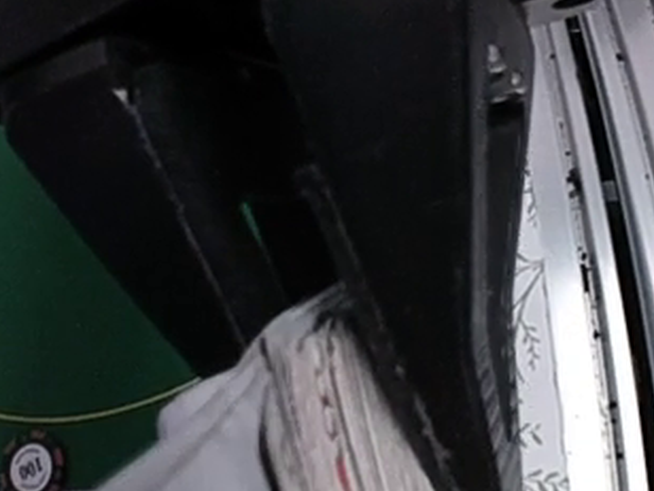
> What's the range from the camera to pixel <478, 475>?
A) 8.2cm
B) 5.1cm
A
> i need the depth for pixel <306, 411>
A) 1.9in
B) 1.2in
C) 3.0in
C
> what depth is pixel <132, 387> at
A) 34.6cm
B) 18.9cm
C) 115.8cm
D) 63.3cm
A
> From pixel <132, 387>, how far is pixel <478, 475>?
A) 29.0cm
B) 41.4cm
A
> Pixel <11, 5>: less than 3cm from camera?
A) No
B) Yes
A
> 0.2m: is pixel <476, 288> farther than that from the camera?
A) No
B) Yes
A
